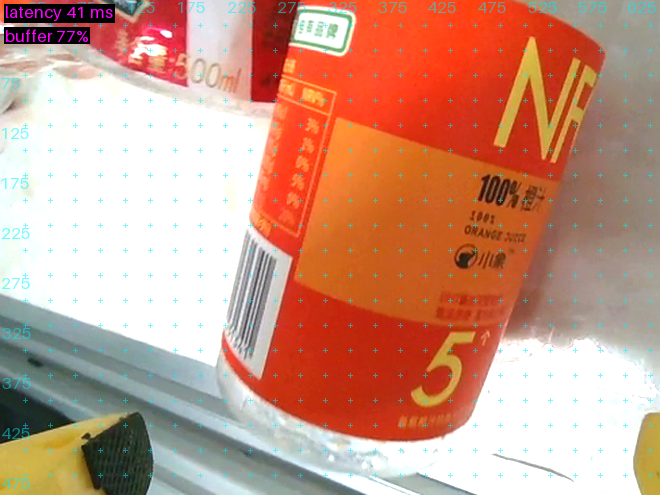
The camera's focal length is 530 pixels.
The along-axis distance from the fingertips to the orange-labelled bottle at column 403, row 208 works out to 7 millimeters.
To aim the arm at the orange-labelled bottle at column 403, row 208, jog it 2 millimeters to the right and 41 millimeters up.
